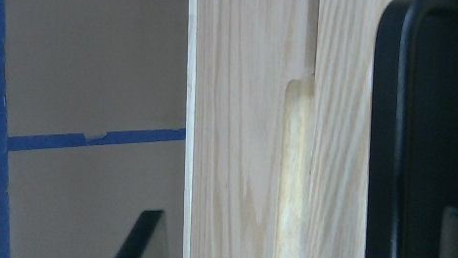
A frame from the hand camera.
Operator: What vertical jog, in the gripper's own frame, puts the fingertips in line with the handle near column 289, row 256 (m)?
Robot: down by 0.062 m
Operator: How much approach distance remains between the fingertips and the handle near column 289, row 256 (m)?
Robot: 0.088 m
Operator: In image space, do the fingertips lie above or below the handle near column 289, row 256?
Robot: above
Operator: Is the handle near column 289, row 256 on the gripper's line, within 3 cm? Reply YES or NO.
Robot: NO
